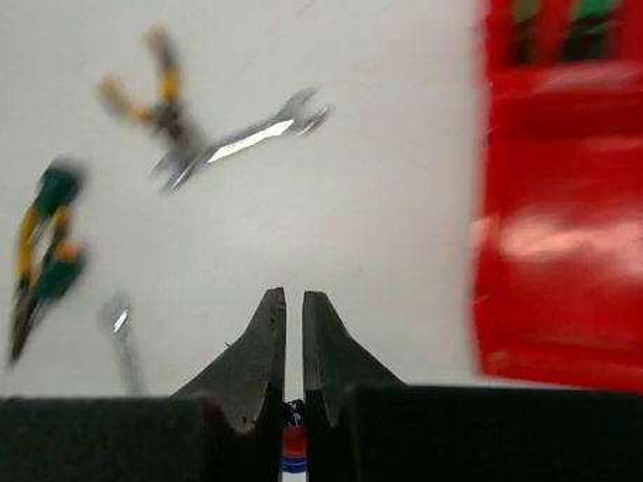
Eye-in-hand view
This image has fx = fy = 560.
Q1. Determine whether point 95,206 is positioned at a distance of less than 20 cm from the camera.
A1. No.

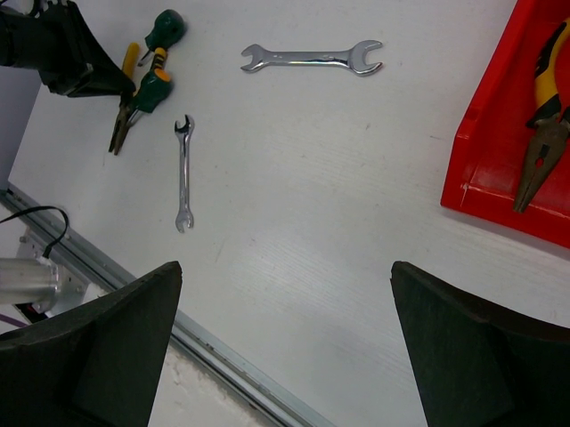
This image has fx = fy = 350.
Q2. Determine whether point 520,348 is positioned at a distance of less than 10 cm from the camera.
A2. Yes.

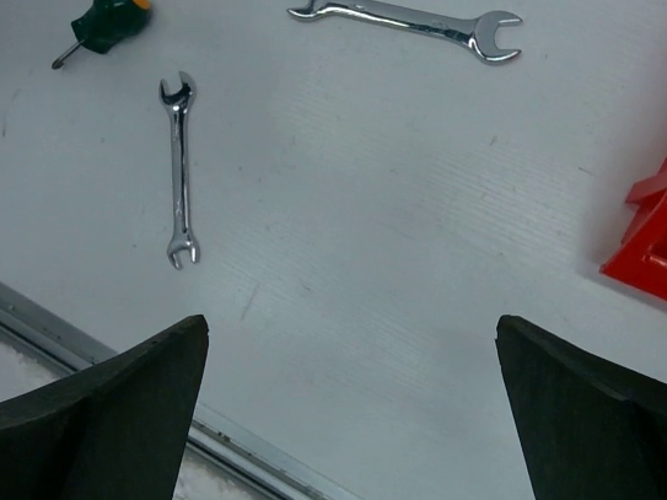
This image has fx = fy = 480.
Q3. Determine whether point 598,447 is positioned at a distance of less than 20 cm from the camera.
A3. Yes.

